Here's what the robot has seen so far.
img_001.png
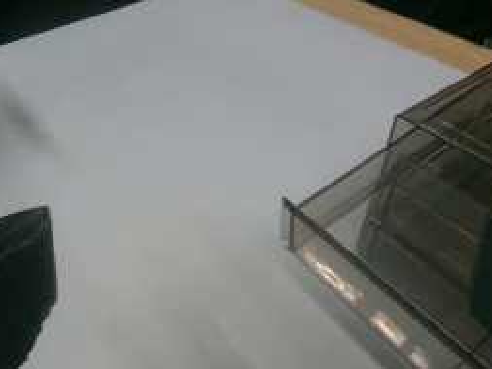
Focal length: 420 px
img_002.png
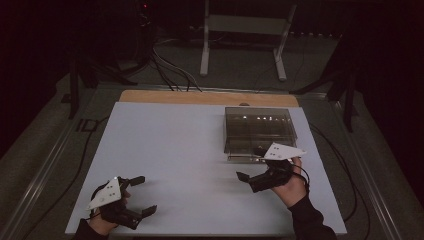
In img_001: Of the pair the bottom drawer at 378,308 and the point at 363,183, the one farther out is the point at 363,183.
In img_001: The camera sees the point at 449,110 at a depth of 0.200 m.
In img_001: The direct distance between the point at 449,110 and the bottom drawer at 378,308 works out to 0.104 m.
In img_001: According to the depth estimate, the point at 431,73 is 0.414 m from the camera.
